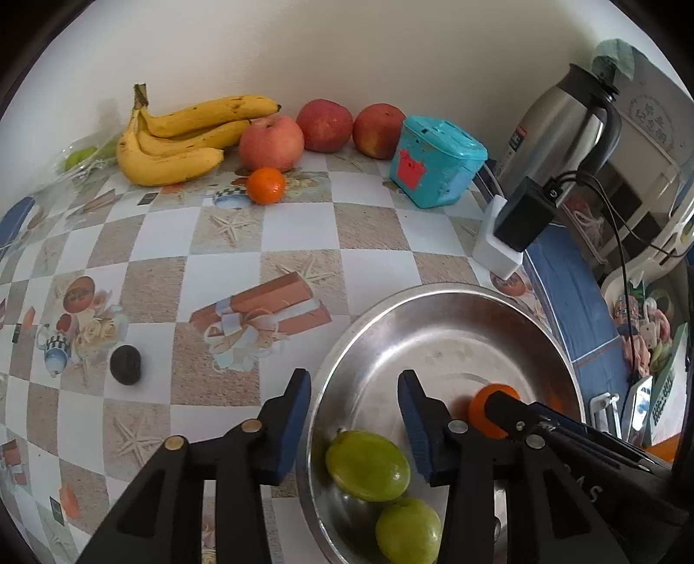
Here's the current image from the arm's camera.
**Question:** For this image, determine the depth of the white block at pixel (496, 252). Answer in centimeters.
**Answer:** 23.2 centimeters

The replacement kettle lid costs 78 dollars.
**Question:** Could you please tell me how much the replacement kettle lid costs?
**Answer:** 78 dollars

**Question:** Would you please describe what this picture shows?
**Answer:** A black gripper reaches over a table with a checkered, seashell-patterned cloth, where there are bananas, other fruit, a teal container and a metal bowl holding green and orange fruit.

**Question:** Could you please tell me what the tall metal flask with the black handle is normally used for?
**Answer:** Keeping drinks hot or cold

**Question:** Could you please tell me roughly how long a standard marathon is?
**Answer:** About 42 kilometres

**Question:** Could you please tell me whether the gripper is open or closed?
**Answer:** The gripper is open.

